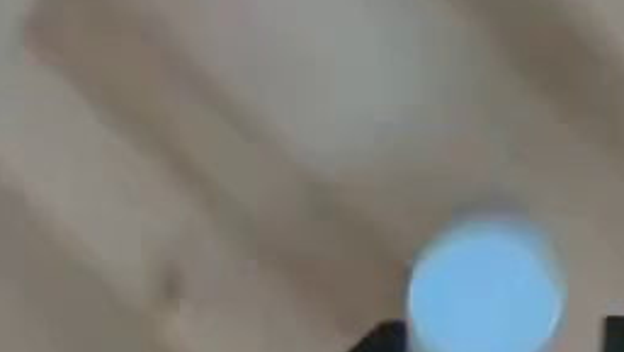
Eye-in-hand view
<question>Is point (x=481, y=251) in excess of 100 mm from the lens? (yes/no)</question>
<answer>yes</answer>
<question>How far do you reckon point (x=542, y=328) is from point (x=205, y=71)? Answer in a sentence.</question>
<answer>The direct distance between point (x=542, y=328) and point (x=205, y=71) works out to 116 mm.</answer>
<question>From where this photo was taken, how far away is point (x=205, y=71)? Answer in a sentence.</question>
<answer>Point (x=205, y=71) is at a depth of 213 mm.</answer>
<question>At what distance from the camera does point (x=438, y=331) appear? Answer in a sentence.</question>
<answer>The z-distance from the camera to point (x=438, y=331) is 139 mm.</answer>
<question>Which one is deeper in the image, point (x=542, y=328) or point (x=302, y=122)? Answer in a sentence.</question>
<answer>Comparing point (x=542, y=328) and point (x=302, y=122), the more distant object is point (x=302, y=122).</answer>
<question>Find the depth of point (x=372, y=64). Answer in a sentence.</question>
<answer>Along the camera's viewing axis, point (x=372, y=64) is 201 mm out.</answer>
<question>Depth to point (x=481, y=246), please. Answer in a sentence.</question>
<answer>The estimated depth of point (x=481, y=246) from the camera is 140 mm.</answer>
